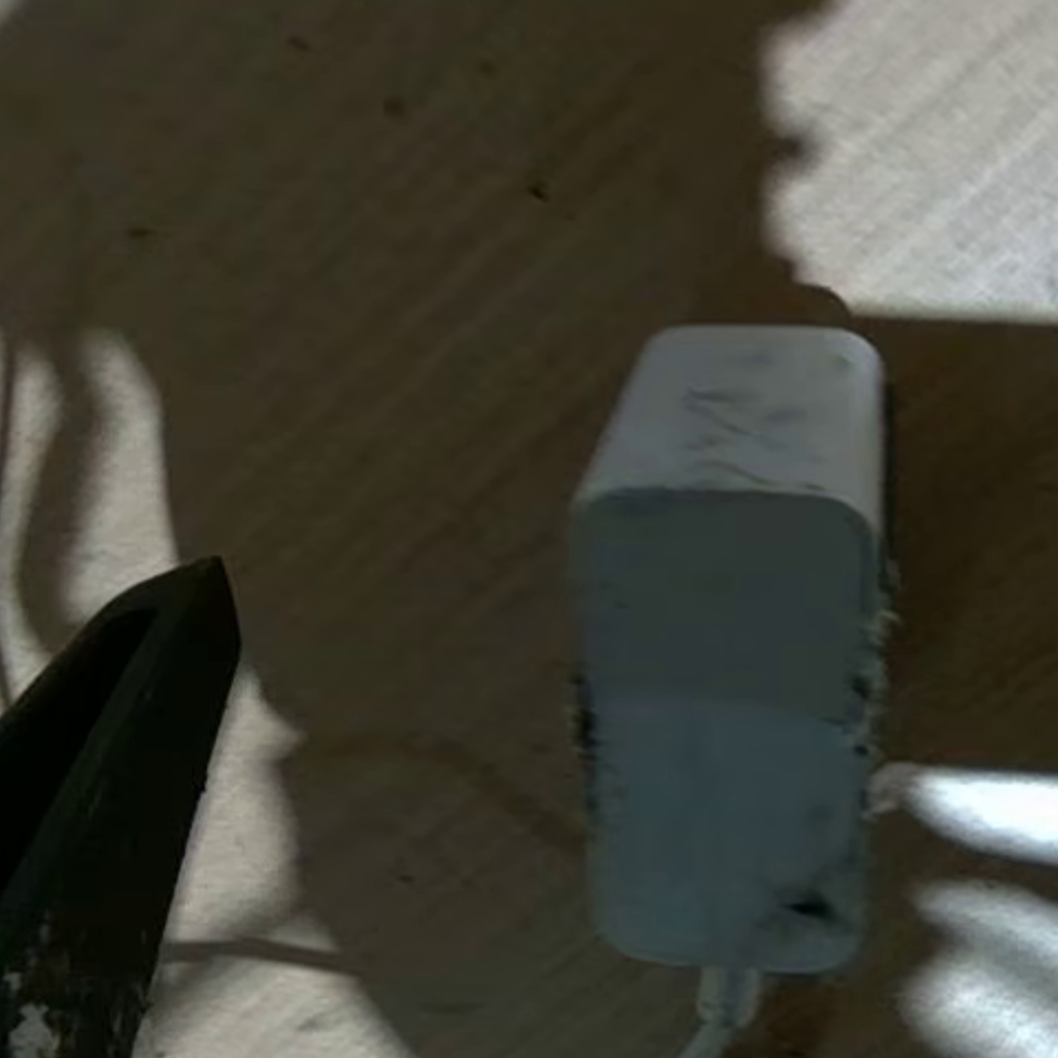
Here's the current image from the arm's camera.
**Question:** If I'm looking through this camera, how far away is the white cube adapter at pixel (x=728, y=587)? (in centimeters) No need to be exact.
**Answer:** 12 cm.

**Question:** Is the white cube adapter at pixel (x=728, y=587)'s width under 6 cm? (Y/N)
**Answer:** Y.

